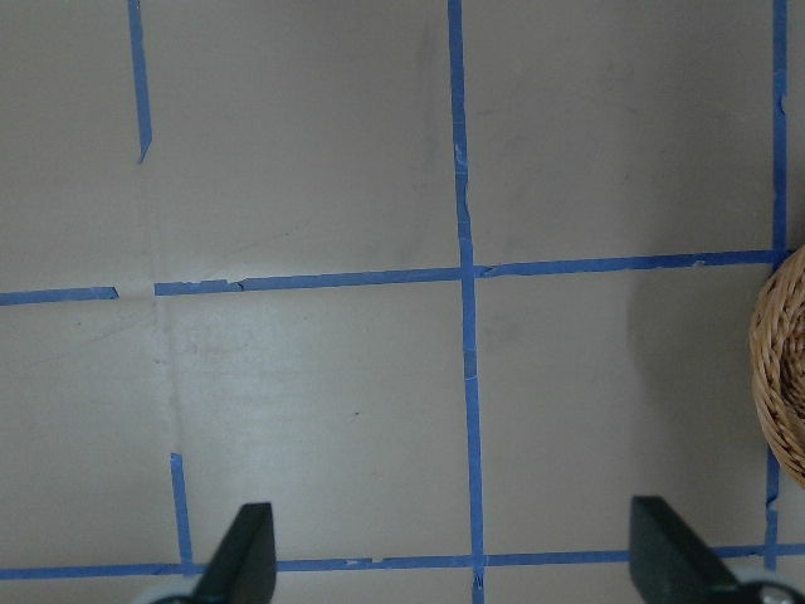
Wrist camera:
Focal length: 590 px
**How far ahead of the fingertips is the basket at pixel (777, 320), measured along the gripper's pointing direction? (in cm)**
about 21.9cm

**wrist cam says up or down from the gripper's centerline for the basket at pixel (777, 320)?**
up

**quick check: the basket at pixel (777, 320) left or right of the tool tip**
right

